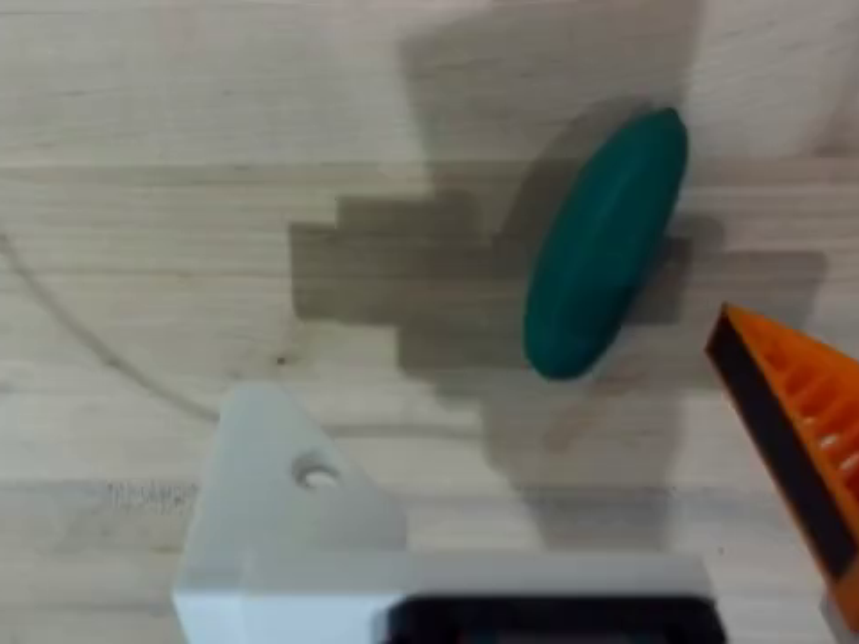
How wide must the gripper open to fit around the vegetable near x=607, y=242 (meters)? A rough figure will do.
Probably around 0.03 m.

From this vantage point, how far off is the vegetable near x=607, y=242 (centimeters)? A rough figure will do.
The depth is 19 cm.

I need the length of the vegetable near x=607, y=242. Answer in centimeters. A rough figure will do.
9 cm end to end.

